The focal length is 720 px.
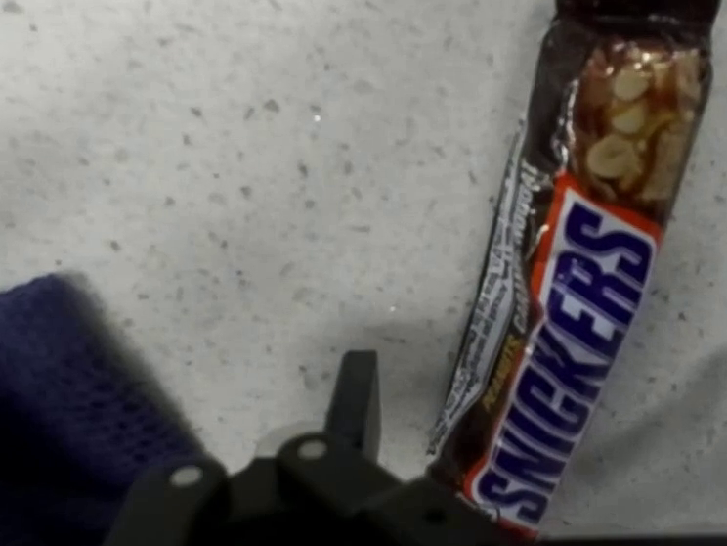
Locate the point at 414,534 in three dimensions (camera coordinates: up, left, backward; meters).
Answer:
(-0.032, -0.006, -0.088)

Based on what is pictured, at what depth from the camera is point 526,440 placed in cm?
13.8

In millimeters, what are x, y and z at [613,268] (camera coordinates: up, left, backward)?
(1, -44, -122)

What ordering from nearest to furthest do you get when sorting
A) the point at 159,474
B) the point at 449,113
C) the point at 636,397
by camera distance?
1. the point at 159,474
2. the point at 449,113
3. the point at 636,397

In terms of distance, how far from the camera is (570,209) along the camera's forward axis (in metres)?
0.121

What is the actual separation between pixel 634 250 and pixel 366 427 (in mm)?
58

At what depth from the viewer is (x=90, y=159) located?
0.159m

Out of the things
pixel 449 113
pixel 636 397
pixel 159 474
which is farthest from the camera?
pixel 636 397

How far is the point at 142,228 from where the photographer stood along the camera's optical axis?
16.5cm

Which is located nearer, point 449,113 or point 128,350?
point 449,113

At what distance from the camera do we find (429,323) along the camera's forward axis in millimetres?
167

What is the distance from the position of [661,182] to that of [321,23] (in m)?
0.071

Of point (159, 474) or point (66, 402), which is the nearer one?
point (159, 474)

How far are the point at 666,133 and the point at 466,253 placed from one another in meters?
0.057

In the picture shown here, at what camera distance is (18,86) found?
0.504 ft

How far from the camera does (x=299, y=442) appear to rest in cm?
11.7

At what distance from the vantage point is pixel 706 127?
0.142 m

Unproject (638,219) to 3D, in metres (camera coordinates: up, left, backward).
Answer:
(0.009, -0.047, -0.118)

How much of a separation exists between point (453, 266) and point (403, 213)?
0.67 inches

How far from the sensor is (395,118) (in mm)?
148

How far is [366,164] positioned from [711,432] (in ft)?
0.360

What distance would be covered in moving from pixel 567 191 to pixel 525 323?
0.087 feet

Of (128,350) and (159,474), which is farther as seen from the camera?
(128,350)
